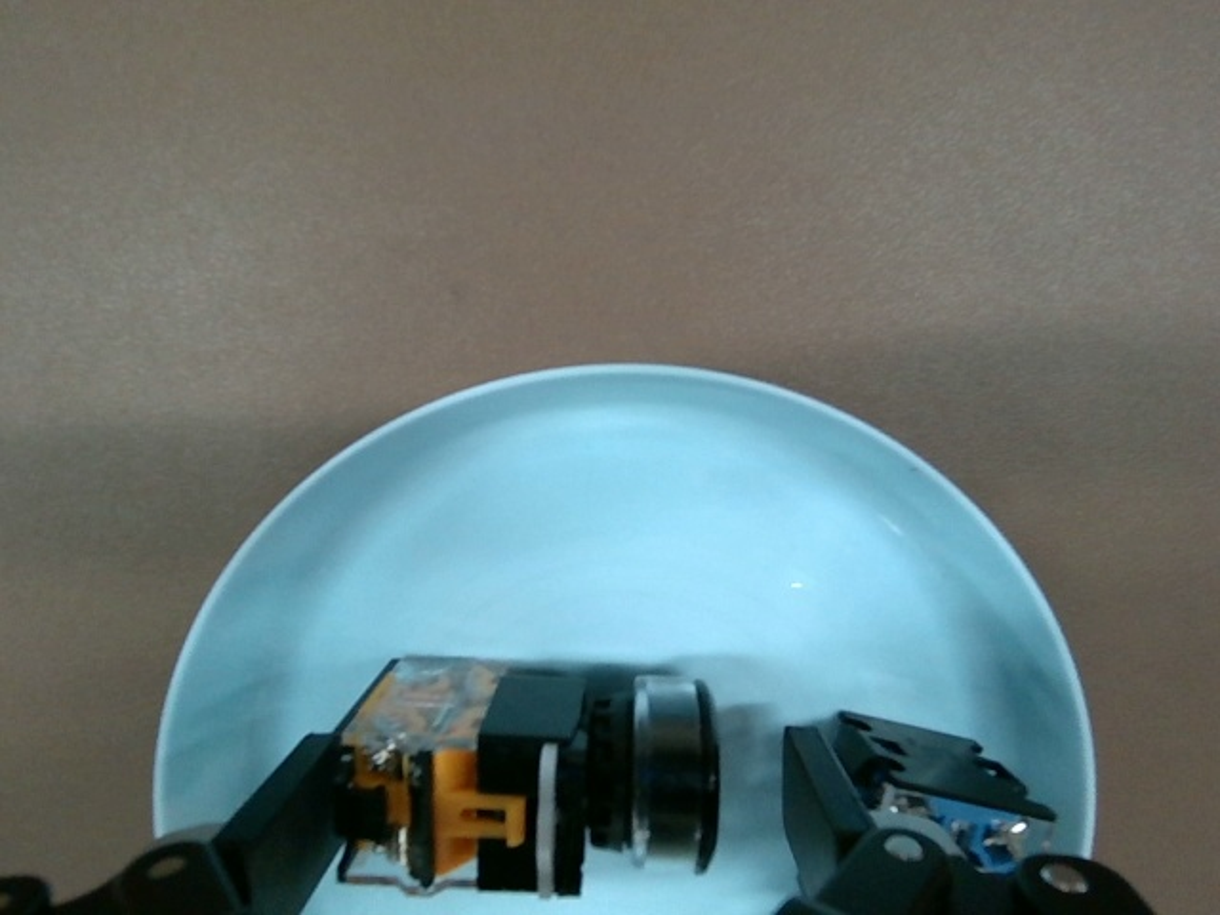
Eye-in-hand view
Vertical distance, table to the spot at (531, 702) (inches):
1
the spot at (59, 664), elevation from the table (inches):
0
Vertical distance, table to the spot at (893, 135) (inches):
0
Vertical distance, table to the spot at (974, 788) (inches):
1
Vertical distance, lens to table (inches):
6
